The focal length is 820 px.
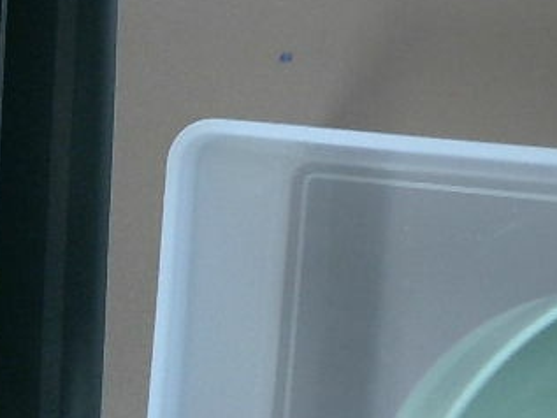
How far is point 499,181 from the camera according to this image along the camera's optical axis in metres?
0.316

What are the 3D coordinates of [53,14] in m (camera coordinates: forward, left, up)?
(1.290, 0.357, 0.308)

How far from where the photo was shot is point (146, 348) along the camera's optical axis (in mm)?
362

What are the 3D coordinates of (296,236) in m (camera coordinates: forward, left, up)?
(0.340, -0.007, -0.011)

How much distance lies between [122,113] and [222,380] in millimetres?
122

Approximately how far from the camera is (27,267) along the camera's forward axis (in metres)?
1.313

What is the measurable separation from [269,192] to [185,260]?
0.306 feet

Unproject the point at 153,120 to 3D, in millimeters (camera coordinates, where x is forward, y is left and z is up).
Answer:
(357, 54, 39)

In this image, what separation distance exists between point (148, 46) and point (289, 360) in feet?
0.485

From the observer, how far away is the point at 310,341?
0.340 m

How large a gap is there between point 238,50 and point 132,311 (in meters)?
0.122

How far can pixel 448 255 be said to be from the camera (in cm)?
32.3

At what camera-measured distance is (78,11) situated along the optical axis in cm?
127.9

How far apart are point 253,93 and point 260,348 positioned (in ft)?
0.348

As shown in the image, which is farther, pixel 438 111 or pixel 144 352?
pixel 144 352

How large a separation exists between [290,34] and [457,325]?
0.137m

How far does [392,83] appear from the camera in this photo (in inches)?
12.93

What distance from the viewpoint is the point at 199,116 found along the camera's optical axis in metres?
0.352

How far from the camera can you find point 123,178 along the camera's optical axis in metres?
0.361

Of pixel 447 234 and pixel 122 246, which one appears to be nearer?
pixel 447 234

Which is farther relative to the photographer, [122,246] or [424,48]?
[122,246]
